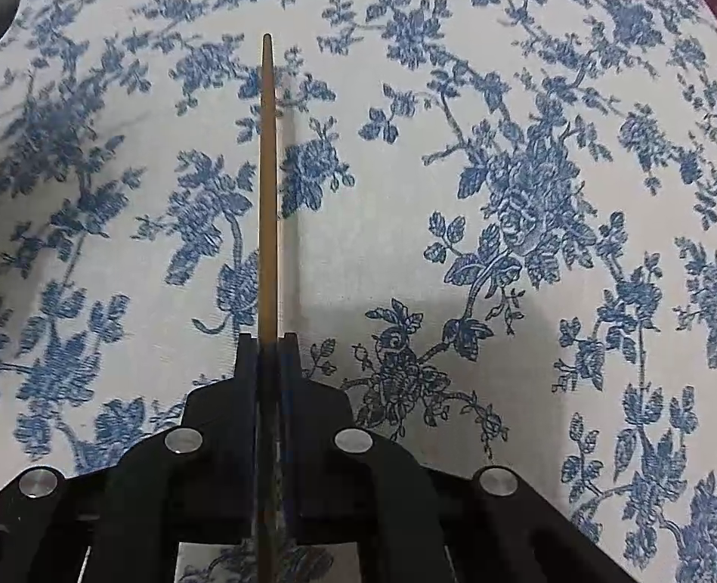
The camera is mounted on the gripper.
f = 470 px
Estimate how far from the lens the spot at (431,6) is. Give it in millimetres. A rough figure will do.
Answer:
231mm
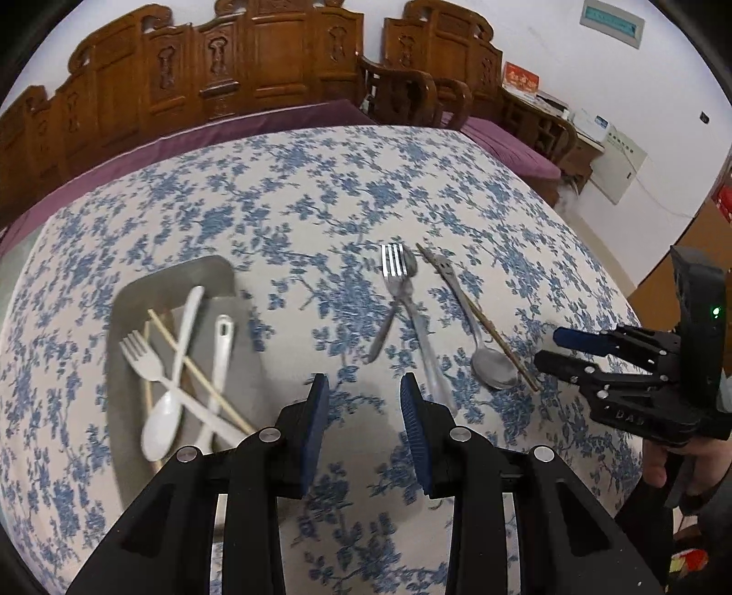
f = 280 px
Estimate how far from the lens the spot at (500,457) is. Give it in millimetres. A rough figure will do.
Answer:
67mm
